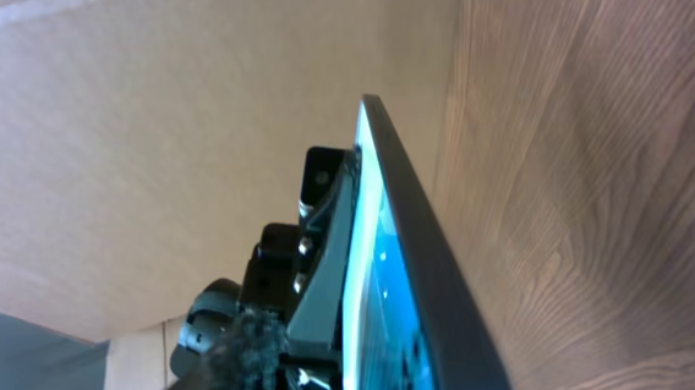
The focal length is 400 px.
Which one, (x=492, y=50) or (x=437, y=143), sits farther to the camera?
(x=437, y=143)

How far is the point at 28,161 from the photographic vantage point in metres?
0.422

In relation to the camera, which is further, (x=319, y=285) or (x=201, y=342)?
(x=201, y=342)

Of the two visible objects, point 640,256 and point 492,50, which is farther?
point 492,50

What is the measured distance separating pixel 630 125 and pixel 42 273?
28.65 inches

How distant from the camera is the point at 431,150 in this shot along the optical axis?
0.656 meters

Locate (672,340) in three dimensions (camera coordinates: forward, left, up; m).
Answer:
(0.330, -0.269, -0.120)

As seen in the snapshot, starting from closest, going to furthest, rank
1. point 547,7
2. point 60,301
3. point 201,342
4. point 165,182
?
point 201,342
point 547,7
point 165,182
point 60,301

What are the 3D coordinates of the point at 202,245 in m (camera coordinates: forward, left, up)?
(0.646, 0.236, -0.081)

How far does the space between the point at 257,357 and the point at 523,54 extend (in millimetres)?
386

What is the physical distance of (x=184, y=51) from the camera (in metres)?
0.387

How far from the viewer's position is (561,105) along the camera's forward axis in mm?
351

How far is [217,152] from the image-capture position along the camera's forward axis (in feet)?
1.655

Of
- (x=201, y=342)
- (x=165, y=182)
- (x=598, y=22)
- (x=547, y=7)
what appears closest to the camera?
(x=201, y=342)

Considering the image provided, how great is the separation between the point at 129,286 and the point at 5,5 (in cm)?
48.5

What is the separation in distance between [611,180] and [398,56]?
27.0 cm

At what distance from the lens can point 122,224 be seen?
548mm

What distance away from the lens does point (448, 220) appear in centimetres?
75.5

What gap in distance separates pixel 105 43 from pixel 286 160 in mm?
263

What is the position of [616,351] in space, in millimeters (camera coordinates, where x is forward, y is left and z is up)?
(407, -274, -160)

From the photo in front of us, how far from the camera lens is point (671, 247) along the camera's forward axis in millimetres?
296

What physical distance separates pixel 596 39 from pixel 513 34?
99 mm

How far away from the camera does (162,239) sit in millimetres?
600
